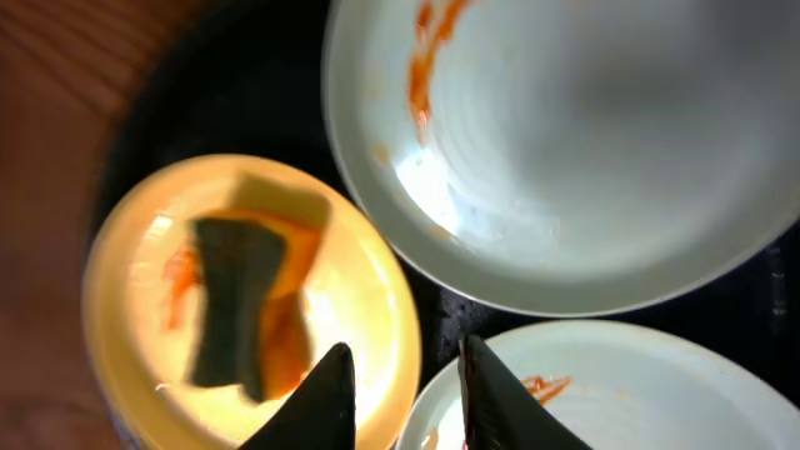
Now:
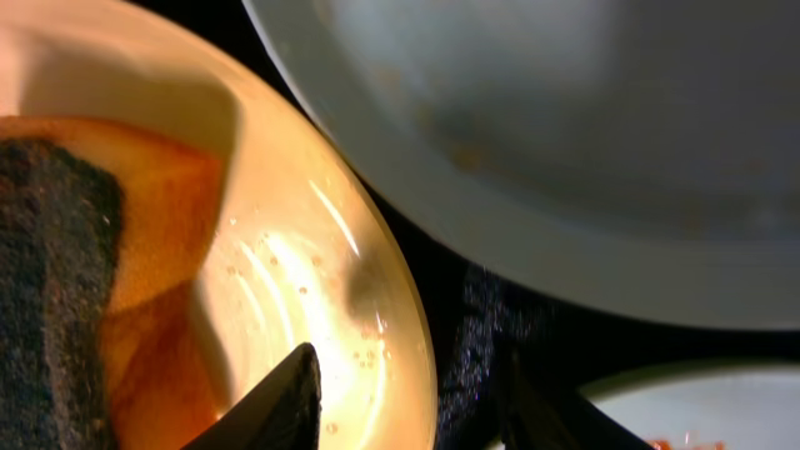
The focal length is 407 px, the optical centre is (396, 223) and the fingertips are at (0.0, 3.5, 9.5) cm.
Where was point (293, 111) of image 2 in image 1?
[355, 209]
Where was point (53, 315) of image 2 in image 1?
[247, 299]
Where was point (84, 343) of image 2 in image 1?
[256, 314]
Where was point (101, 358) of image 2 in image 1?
[260, 323]
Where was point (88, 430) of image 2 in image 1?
[252, 357]
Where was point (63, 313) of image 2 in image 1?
[252, 298]
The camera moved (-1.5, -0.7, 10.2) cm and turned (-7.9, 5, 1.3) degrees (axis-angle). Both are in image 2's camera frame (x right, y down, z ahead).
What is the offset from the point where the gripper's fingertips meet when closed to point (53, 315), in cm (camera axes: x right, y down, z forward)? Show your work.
In image 1: (247, 299)
Lens distortion: small
With the camera's turn undone = (247, 299) rotated by (7.9, -5, -1.3) degrees = (209, 248)
Shift in x = 209 - 53 = 156 px
Pixels from centre = 209 - 396 = -187 px
Depth = (focal length · move right - pixels from centre · move ahead) / shift = (407 · (-1.5) - (-187) · 10.2) / 156 = (-610.5 - (-1907.4)) / 156 = 1296.9 / 156 = 8.3 cm
Right of the camera = (x - centre x) · depth / focal length = (53 - 396) · 8.3 / 407 = -7.0 cm
Down from the camera = (y - centre y) · depth / focal length = (315 - 223) · 8.3 / 407 = 1.9 cm
Offset = (right, down, depth) - fingertips = (-7.0, 1.9, 8.3) - (0.0, 3.5, 9.5) = (-7.0, -1.6, -1.2) cm
If I closed now, would that point be between the fingertips? no
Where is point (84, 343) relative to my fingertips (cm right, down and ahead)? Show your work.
In image 1: (256, 314)
Lens distortion: small
With the camera's turn undone = (256, 314) rotated by (7.9, -5, -1.3) degrees = (220, 262)
Shift in x = 220 - 84 = 136 px
Pixels from centre = 220 - 396 = -176 px
Depth = (focal length · move right - pixels from centre · move ahead) / shift = (407 · (-1.5) - (-176) · 10.2) / 136 = (-610.5 - (-1795.2)) / 136 = 1184.7 / 136 = 8.7 cm
Right of the camera = (x - centre x) · depth / focal length = (84 - 396) · 8.7 / 407 = -6.7 cm
Down from the camera = (y - centre y) · depth / focal length = (343 - 223) · 8.7 / 407 = 2.6 cm
Offset = (right, down, depth) - fingertips = (-6.7, 2.6, 8.7) - (0.0, 3.5, 9.5) = (-6.7, -0.9, -0.8) cm
If I closed now, would that point be between the fingertips? no
